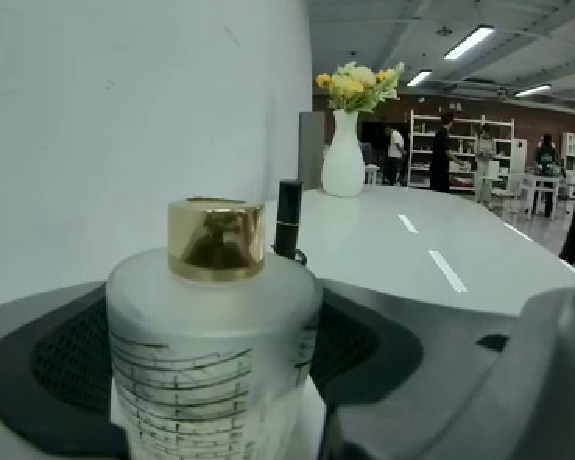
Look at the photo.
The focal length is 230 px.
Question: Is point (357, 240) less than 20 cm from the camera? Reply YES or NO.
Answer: NO.

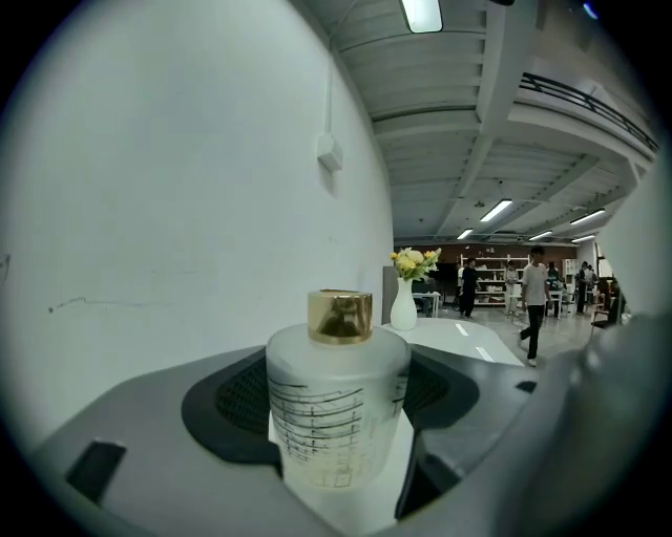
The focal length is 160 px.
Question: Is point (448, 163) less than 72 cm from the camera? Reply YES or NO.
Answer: NO.

